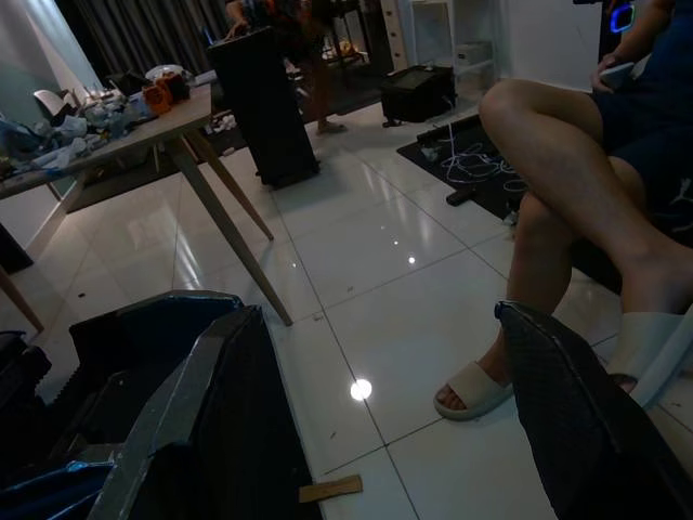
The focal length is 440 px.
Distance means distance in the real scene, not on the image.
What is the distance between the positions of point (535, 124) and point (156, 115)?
1.040 m

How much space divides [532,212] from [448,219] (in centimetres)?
89.7

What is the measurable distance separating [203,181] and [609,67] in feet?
3.324

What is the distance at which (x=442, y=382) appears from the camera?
1.089 meters

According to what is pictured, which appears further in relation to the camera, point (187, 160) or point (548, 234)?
point (187, 160)

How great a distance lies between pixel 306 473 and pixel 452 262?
78.2 cm

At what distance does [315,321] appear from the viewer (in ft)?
4.604

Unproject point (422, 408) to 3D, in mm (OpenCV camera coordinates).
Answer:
(182, 371, 1045)

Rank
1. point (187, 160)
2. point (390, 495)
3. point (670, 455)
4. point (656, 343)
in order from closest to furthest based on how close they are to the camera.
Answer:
1. point (670, 455)
2. point (656, 343)
3. point (390, 495)
4. point (187, 160)

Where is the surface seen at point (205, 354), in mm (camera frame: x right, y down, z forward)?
(-26, 19, 84)

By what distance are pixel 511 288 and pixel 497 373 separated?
242mm

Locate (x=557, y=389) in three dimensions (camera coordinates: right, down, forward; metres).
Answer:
(0.039, 0.025, 0.081)

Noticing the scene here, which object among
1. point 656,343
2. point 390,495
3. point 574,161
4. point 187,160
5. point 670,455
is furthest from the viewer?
point 187,160

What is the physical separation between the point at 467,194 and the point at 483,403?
3.117 feet

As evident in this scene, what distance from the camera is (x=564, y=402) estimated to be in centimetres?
7.9

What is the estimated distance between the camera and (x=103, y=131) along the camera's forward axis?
116.9cm

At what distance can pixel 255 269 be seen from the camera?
1.343m

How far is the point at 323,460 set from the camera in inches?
39.74

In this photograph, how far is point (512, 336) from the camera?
0.104 metres

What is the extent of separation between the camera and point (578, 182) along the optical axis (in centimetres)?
67.8

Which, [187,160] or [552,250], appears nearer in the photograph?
[552,250]

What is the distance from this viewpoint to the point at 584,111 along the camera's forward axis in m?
0.829

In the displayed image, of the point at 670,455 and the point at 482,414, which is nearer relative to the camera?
the point at 670,455
